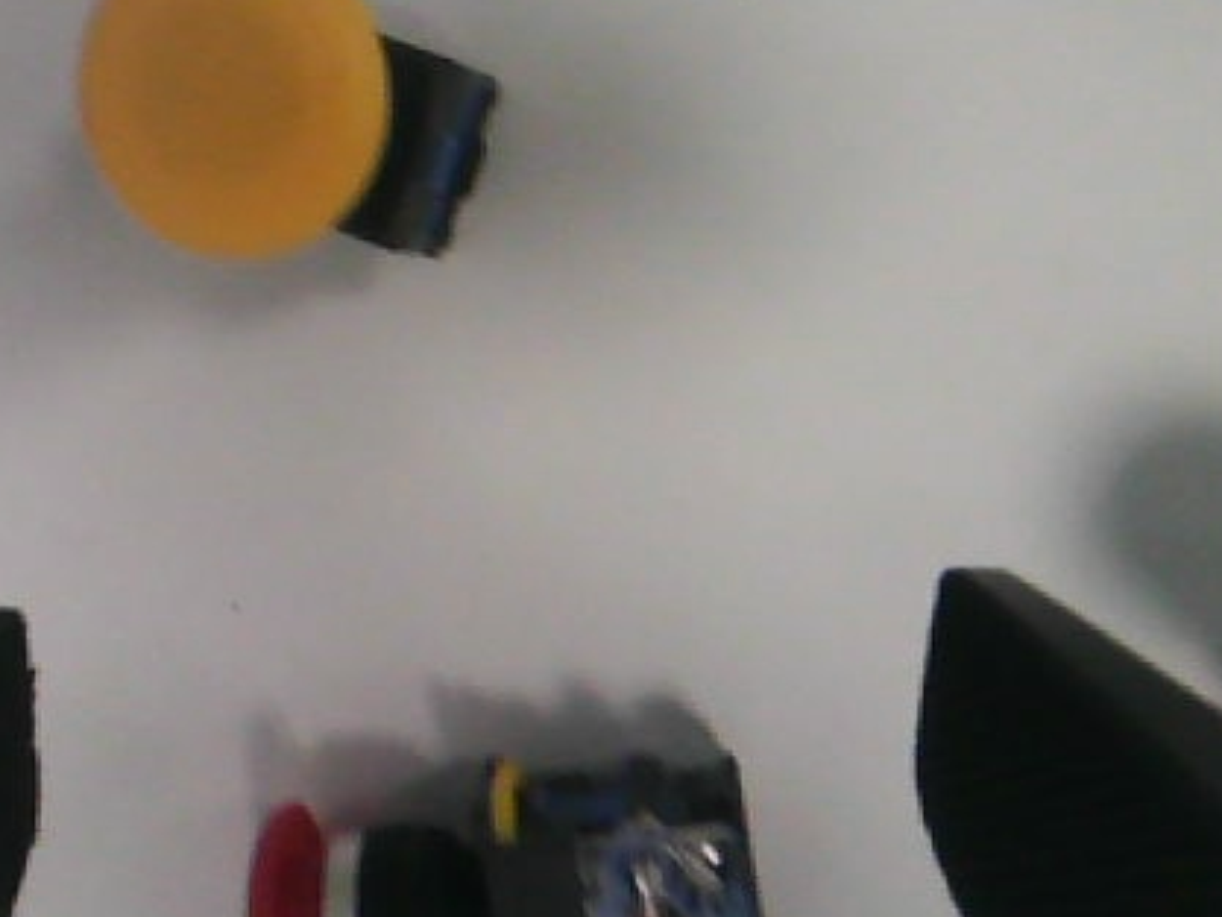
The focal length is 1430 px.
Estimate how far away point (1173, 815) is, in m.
0.08
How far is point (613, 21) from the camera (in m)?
0.23
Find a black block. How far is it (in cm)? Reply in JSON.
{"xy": [423, 150], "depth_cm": 20.7}
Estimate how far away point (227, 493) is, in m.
0.25
